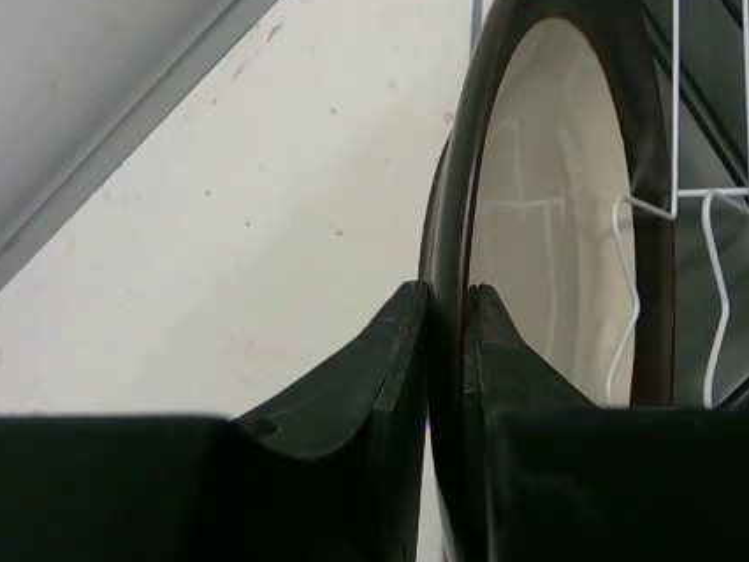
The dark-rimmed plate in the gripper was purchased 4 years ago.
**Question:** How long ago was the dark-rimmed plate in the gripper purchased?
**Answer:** 4 years ago

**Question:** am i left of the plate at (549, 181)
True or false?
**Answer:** true

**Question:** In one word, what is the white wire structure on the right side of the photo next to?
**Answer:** Plate

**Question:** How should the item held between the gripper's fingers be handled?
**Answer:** Keep a firm, steady grip on its rim and avoid knocking it against the wire rack.

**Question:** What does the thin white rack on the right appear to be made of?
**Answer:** Coated metal wire

